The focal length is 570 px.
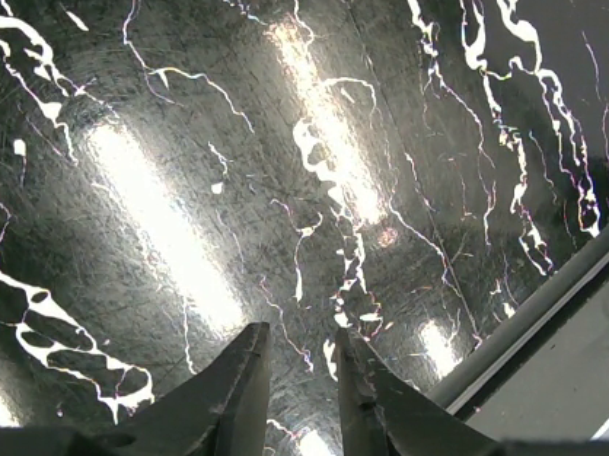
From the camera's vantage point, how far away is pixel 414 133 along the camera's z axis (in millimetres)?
345

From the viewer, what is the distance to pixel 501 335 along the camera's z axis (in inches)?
16.04

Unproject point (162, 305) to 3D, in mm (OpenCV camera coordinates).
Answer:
(-71, 39, 281)

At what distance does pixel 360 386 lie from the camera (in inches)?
3.98

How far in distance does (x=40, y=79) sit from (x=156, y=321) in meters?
0.12

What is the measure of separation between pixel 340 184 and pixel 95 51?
14.2 cm

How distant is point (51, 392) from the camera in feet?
0.85

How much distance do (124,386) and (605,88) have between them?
393 mm

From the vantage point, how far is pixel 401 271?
0.35 metres

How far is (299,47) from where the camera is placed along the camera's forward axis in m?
0.30

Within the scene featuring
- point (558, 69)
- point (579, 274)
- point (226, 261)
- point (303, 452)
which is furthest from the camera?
point (579, 274)

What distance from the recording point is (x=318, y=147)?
314mm

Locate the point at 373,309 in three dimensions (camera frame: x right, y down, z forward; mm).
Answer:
(42, 50, 346)

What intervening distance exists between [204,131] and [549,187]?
26.1cm

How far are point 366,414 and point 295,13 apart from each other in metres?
0.25

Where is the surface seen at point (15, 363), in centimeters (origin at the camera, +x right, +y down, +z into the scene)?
(-13.0, 6.1, 25.1)

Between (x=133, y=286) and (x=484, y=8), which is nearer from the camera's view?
(x=133, y=286)

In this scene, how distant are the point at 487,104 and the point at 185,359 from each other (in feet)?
0.81

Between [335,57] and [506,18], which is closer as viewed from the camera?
[335,57]

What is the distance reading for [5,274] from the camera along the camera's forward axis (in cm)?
24.6

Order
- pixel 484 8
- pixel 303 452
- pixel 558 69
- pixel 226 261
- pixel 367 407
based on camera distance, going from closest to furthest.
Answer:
pixel 367 407, pixel 226 261, pixel 303 452, pixel 484 8, pixel 558 69

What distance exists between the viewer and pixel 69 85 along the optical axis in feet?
0.82

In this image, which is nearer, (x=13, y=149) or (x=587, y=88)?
(x=13, y=149)
